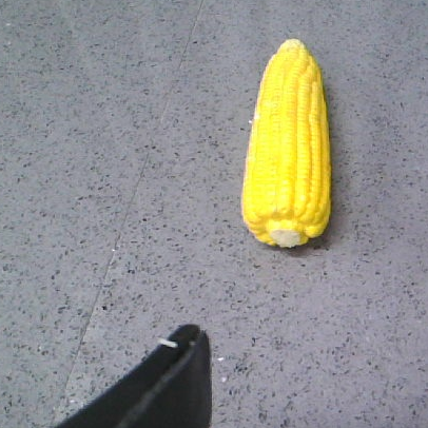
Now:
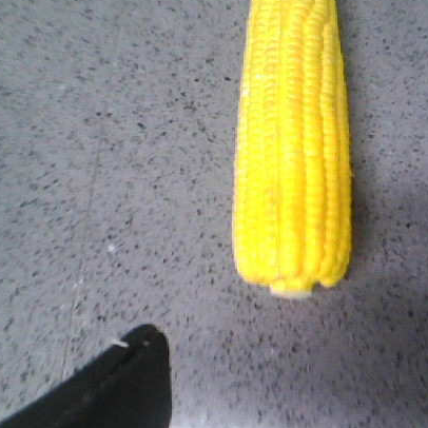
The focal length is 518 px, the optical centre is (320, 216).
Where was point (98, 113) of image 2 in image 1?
[146, 146]
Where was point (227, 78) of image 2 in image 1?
[242, 129]
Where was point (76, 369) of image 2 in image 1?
[104, 306]
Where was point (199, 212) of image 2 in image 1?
[215, 205]
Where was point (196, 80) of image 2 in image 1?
[220, 129]
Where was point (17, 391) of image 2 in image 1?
[53, 320]
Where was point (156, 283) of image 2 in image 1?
[177, 249]
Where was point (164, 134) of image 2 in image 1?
[194, 159]
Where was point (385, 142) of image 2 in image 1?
[357, 167]
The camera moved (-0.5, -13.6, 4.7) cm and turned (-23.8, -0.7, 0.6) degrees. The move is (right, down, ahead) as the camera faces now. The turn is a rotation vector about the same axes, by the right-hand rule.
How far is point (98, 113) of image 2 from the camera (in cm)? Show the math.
Same point in image 1: (146, 146)
Lens distortion: small
Corrected for the turn = (146, 146) rotated by (23.8, 0.7, -0.6) degrees = (124, -98)
Disparity in y = -98 - 113 = -211 px
Pixels from centre = -98 - 216 = -314 px
Depth = (focal length * move down - pixels from centre * move ahead) / disparity = (518 * (-13.6) - (-314) * 4.7) / (-211) = (-7044.8 - (-1475.8)) / (-211) = -5569 / (-211) = 26.4 cm
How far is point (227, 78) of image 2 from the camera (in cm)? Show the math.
Same point in image 1: (242, 129)
Lens distortion: small
Corrected for the turn = (242, 129) rotated by (23.8, 0.7, -0.6) degrees = (233, -123)
Disparity in y = -123 - 78 = -201 px
Pixels from centre = -123 - 216 = -339 px
Depth = (focal length * move down - pixels from centre * move ahead) / disparity = (518 * (-13.6) - (-339) * 4.7) / (-201) = (-7044.8 - (-1593.3)) / (-201) = -5451.5 / (-201) = 27.1 cm
